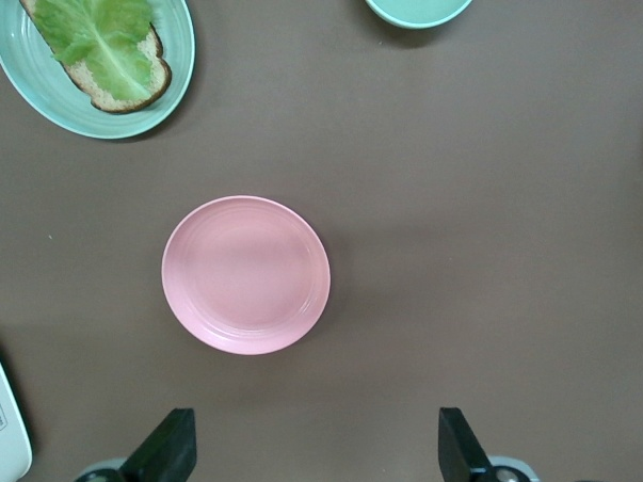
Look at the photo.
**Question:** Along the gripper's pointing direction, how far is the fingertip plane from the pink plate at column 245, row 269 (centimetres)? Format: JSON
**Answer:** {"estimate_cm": 35.2}

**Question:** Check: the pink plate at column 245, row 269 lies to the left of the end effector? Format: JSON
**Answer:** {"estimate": true}

